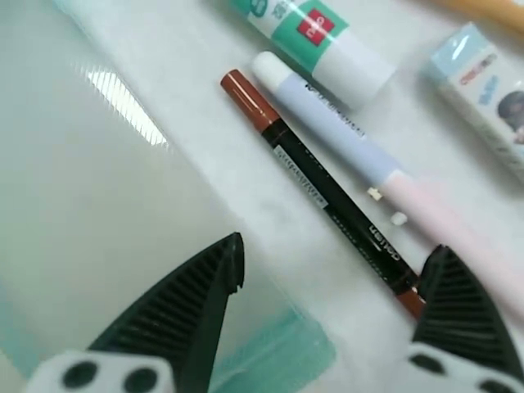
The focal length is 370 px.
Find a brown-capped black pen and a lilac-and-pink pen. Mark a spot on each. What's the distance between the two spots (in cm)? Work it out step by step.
Brown-capped black pen: pixel (319, 188), depth ≈ 14.1 cm
Lilac-and-pink pen: pixel (344, 132), depth ≈ 13.8 cm
Difference in the image plane ≈ 2.3 cm
Depth difference = 14.1 - 13.8 = 0.3 cm
Straight-line distance = sqrt(difference in the image plane^2 + depth difference^2) = sqrt(2.3^2 + 0.3^2) = 2.3 cm
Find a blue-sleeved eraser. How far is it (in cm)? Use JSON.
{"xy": [483, 82], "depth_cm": 12.7}
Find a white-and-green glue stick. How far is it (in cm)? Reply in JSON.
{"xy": [315, 37], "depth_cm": 13.5}
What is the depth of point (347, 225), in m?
0.140
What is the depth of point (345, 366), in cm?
15.4
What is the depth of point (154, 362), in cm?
7.5
